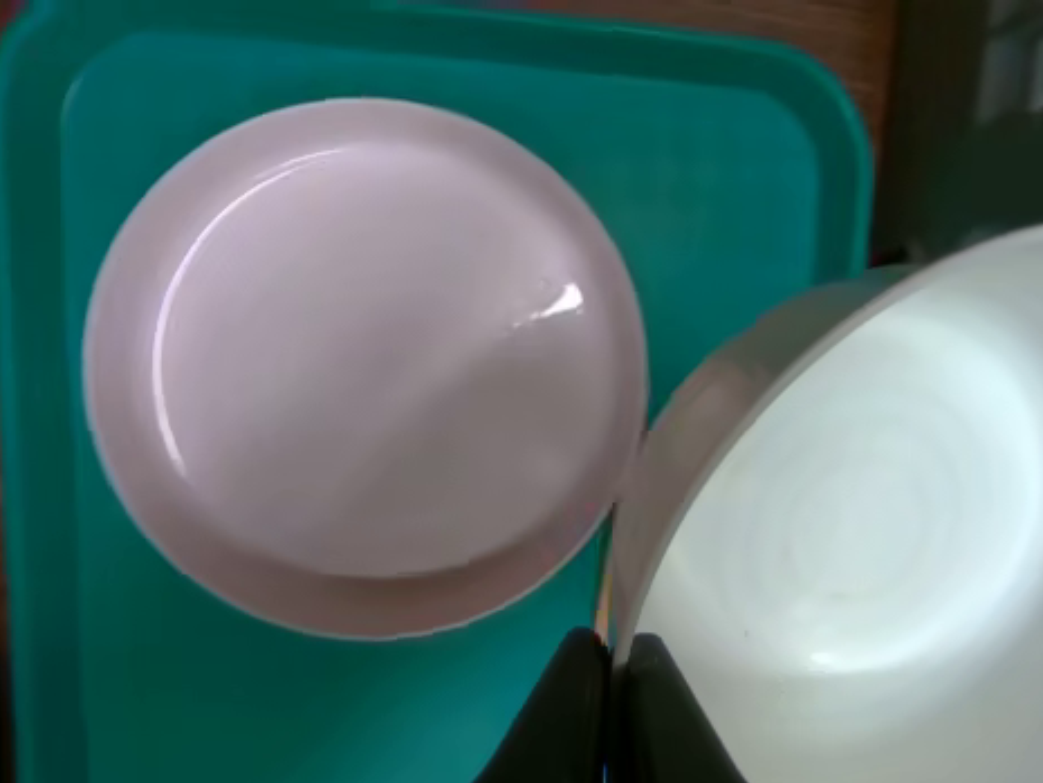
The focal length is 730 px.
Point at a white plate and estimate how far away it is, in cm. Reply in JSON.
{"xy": [366, 362], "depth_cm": 26.4}
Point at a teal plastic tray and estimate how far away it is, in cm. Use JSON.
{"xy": [191, 707], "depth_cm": 27.3}
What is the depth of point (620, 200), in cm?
27.9
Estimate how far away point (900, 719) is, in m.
0.14
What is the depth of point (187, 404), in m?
0.25
